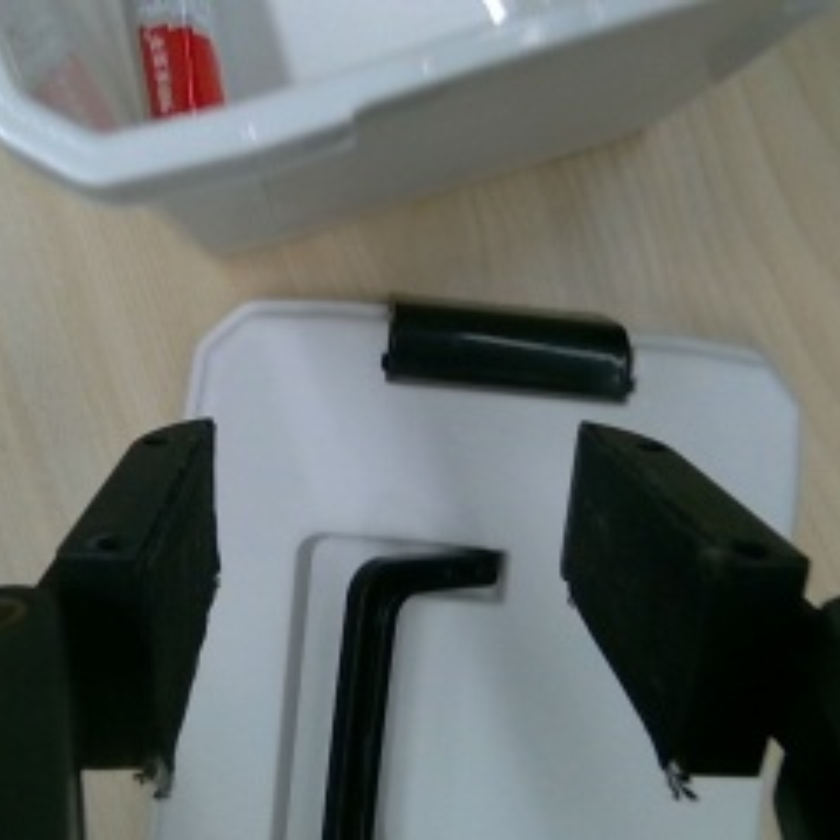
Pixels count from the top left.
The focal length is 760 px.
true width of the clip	2 centimeters
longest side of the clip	7 centimeters
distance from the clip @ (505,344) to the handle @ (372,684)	10 centimeters
